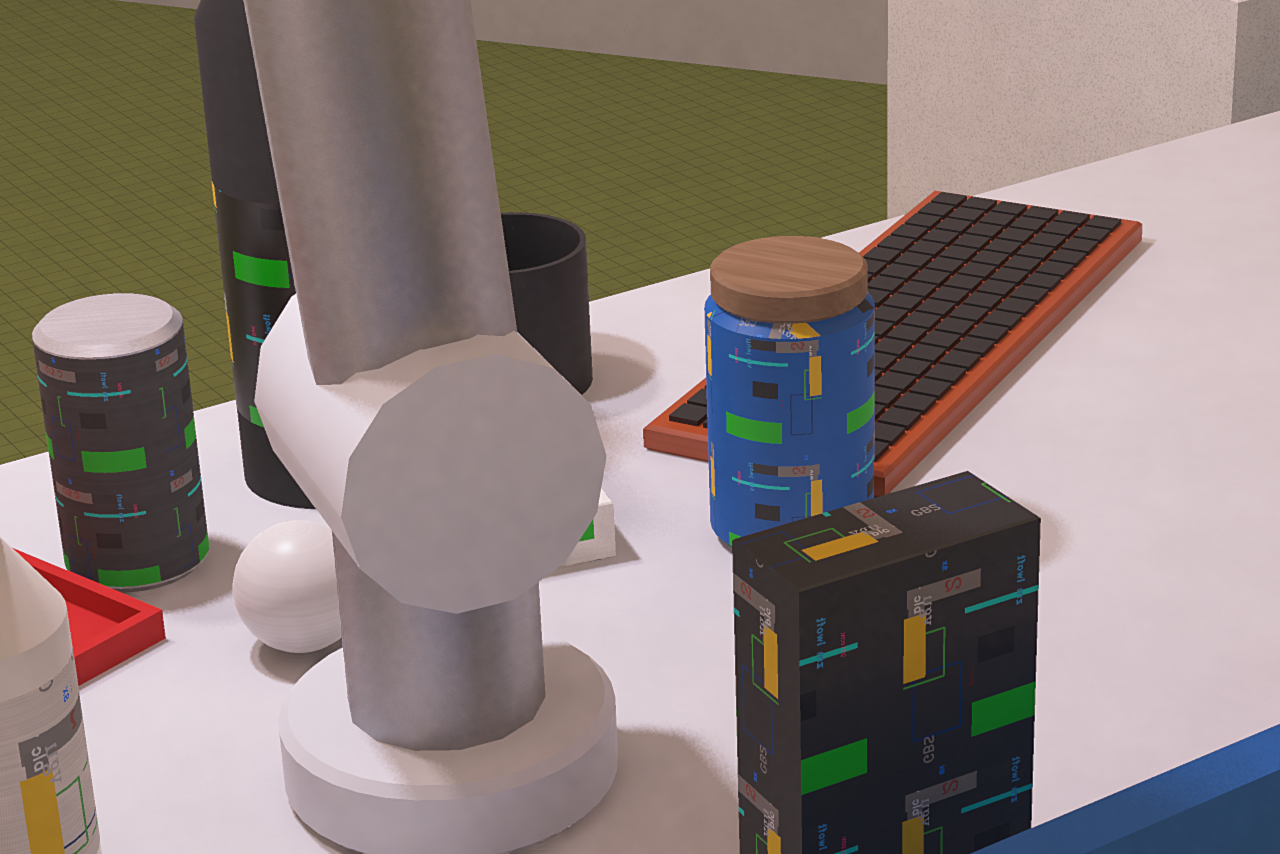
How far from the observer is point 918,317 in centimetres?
144.3

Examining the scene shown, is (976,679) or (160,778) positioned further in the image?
(160,778)

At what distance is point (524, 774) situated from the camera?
1025 mm

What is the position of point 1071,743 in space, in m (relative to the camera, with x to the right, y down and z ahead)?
(0.172, 0.126, 1.093)

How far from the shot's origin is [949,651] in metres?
0.90

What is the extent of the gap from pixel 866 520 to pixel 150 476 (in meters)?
0.42

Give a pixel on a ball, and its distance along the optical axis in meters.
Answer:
(289, 587), 1.147 meters

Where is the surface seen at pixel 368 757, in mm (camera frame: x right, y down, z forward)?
(-103, 125, 1037)

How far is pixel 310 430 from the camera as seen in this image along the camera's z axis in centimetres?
99.1

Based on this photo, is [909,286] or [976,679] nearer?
[976,679]

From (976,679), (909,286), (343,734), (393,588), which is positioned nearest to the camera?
(976,679)

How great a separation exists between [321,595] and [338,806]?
0.14m

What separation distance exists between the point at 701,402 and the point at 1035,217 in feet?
1.01

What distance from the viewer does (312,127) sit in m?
0.93

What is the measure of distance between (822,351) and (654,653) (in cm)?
15.0

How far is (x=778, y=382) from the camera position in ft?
3.92

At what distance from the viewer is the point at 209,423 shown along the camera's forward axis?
1.40 meters

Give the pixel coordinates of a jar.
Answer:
(788, 383)

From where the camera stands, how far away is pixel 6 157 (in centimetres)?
451.9
